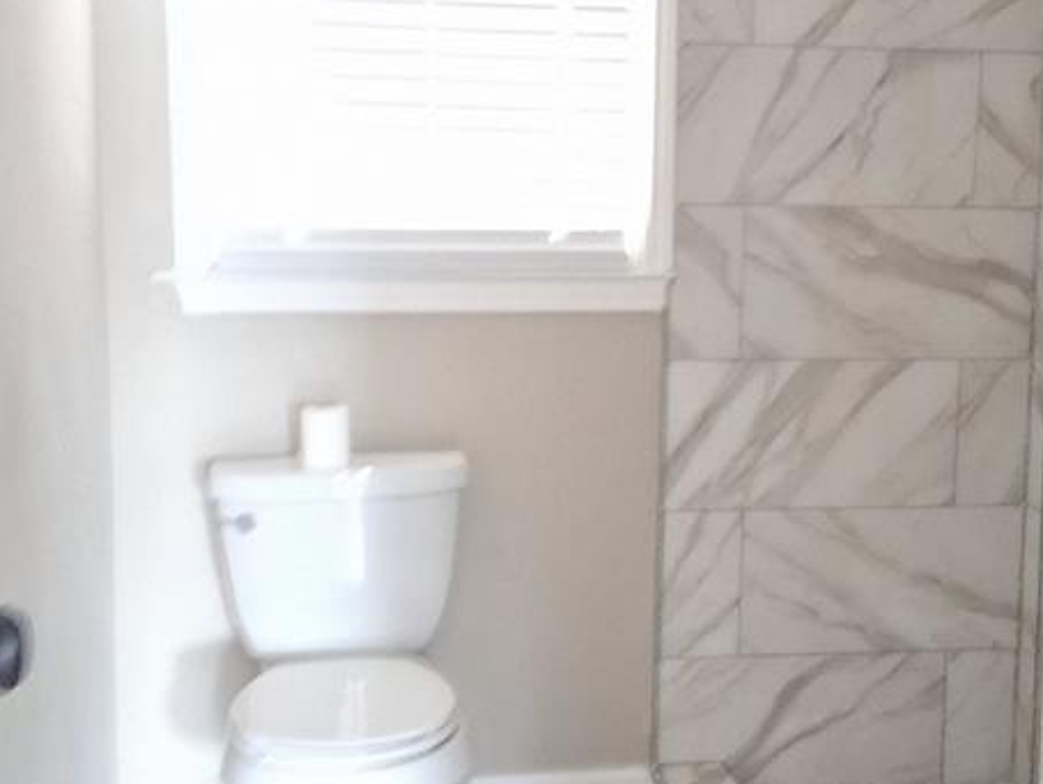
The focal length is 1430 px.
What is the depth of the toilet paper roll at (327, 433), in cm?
256.2
